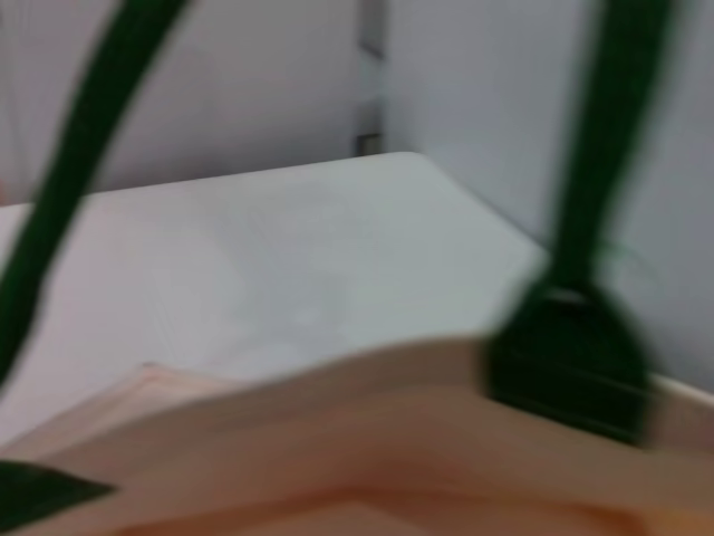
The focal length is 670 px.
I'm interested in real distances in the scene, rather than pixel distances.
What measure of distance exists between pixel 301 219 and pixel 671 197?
12.33 inches

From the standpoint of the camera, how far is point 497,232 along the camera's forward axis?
0.603 m

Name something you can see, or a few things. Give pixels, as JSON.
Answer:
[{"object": "handle", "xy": [586, 156]}]

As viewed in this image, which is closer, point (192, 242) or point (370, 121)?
point (192, 242)

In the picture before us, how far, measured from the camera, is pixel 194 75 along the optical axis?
702 mm

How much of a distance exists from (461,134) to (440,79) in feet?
0.220

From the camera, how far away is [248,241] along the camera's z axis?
0.589m

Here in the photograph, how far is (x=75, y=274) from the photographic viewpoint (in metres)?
0.540

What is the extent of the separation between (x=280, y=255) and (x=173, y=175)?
9.39 inches

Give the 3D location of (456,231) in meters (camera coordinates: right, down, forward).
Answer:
(0.083, -0.034, 0.605)

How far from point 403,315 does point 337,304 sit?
0.050 m

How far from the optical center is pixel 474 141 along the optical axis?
26.35 inches

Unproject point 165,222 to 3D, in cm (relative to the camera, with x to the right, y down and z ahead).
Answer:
(-18.2, -4.3, 62.1)

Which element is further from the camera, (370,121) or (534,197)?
(370,121)

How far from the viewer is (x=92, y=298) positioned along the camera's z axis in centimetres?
51.0

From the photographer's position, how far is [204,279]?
0.534 metres

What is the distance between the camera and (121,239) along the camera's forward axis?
591mm
